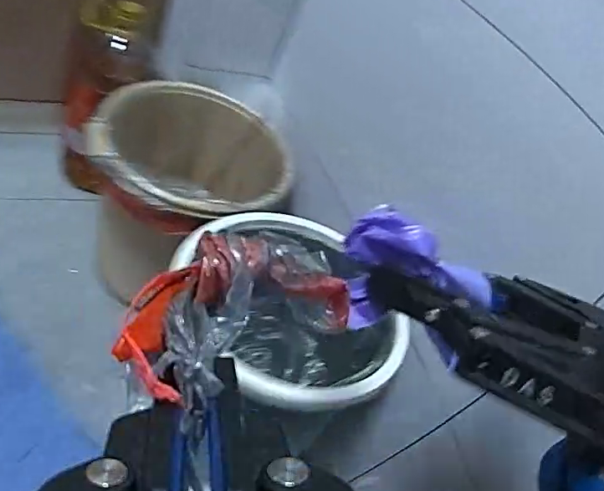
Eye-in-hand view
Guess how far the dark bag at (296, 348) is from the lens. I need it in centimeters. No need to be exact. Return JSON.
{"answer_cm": 59}
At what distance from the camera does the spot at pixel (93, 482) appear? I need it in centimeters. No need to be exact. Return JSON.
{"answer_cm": 7}
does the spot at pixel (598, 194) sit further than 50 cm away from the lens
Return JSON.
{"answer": false}
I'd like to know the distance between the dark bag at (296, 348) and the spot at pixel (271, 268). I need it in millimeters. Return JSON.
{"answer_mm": 450}
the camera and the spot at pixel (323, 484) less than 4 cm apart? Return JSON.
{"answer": false}
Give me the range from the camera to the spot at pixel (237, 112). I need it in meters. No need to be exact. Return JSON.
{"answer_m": 0.77}
